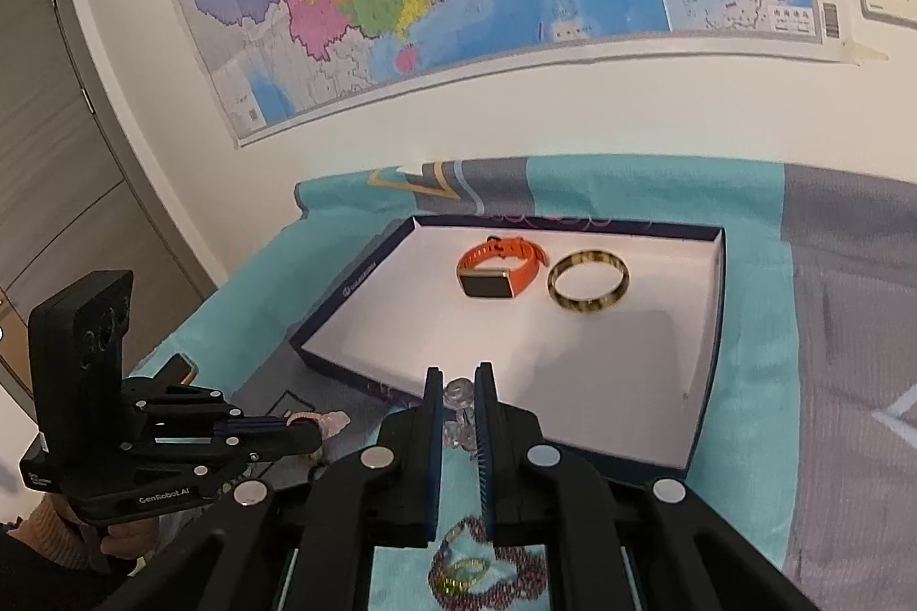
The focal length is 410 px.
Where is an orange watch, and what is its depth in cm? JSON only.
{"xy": [477, 282], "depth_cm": 31.4}
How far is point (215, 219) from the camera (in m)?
1.079
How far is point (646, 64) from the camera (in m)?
0.282
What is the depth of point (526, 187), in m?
0.409
